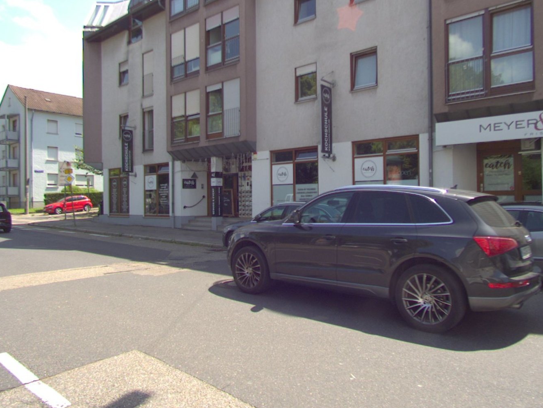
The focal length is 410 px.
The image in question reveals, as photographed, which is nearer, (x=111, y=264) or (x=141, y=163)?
(x=111, y=264)

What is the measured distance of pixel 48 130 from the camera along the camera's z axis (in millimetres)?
42479

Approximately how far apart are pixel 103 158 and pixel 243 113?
463 inches

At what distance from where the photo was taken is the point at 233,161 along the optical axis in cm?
1681

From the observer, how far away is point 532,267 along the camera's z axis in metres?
3.82

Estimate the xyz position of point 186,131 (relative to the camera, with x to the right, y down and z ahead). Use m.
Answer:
(-3.72, -3.11, 17.81)

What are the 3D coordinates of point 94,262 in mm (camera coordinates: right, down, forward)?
(-4663, 1494, 10746)

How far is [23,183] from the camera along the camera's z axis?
40857 millimetres

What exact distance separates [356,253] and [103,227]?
21.1 m

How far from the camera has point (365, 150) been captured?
47.4 ft

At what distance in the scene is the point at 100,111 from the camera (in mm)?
23438

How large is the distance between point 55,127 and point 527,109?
44558 millimetres

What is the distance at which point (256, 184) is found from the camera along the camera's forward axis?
15903mm

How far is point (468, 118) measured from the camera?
10.7 m

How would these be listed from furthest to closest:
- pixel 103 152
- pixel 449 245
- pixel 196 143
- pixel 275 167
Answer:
1. pixel 103 152
2. pixel 196 143
3. pixel 275 167
4. pixel 449 245

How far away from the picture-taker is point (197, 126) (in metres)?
18.0

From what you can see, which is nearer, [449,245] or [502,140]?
[449,245]

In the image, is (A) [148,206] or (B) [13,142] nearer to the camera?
(A) [148,206]

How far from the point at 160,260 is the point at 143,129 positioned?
1169 centimetres

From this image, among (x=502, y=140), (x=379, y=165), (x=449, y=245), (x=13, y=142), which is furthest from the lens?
(x=13, y=142)

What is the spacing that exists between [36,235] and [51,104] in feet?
99.5

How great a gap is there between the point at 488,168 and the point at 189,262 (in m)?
8.97

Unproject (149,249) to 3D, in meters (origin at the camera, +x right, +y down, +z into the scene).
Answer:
(-4.29, 1.52, 14.33)
